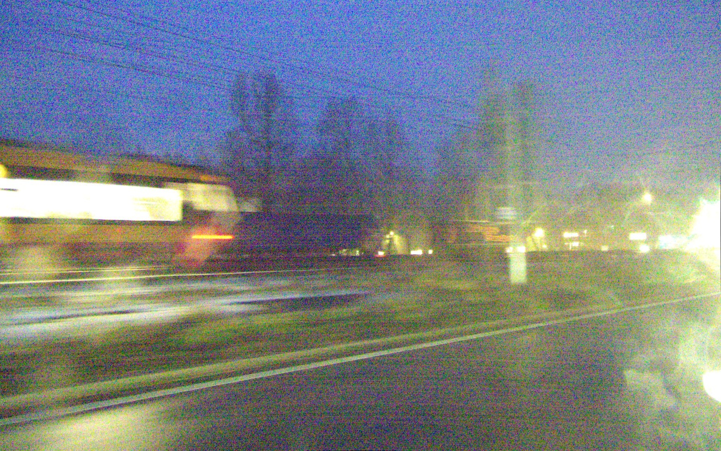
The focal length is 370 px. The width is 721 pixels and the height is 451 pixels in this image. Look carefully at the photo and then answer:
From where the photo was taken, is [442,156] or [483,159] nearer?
[483,159]

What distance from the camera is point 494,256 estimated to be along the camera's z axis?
39.2 ft

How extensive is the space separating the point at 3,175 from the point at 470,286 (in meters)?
13.0

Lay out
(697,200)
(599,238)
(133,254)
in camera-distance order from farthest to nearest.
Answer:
(697,200), (599,238), (133,254)

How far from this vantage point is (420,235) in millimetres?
41200

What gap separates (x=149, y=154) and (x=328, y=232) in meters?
20.3

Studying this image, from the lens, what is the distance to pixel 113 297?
6933 mm

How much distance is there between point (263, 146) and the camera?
40.7 metres

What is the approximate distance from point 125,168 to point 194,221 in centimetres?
259

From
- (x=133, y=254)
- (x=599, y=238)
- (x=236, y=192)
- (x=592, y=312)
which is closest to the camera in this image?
(x=592, y=312)

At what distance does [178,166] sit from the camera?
12.7 metres

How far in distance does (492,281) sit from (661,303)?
12.0 ft

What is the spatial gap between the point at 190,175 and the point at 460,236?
3215 centimetres

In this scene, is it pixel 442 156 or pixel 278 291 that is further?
pixel 442 156

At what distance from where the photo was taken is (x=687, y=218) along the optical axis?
166 feet

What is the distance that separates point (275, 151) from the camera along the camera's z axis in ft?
137

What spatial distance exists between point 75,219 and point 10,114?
3124 mm

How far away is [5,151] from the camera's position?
1039 centimetres

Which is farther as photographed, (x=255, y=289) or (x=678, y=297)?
(x=678, y=297)

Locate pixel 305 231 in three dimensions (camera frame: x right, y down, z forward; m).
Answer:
(-4.88, 0.29, 31.04)

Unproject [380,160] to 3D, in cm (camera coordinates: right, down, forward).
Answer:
(224, -842, 4808)

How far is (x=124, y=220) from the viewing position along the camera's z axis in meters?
11.8

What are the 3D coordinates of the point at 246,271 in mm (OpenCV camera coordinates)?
(-2972, 1054, 9366)
